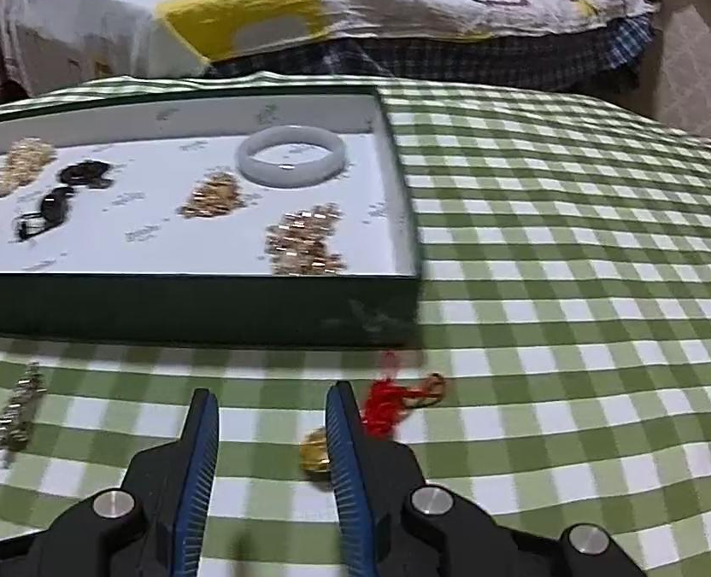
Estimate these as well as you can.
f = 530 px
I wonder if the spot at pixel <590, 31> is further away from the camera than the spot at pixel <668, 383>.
yes
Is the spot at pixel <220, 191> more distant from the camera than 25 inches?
no
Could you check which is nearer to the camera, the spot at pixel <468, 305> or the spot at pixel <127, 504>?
spot at pixel <127, 504>
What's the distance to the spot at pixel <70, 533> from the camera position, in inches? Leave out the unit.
2.5
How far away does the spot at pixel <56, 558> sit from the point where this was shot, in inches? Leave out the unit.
2.3
